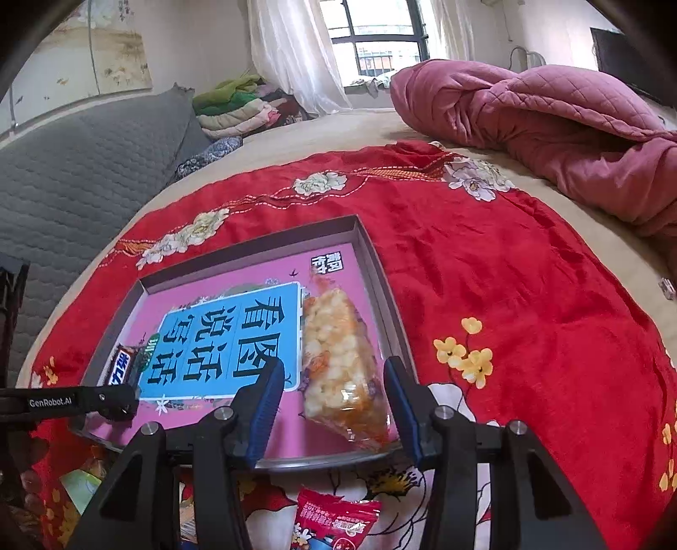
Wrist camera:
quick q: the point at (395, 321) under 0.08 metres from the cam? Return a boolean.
false
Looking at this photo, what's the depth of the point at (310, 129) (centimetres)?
approximately 102.9 centimetres
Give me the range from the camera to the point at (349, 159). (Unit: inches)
approximately 18.6 inches
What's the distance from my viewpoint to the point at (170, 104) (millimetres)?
approximately 994 millimetres
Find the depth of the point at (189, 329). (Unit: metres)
approximately 0.227 metres
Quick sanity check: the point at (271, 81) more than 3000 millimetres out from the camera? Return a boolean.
false
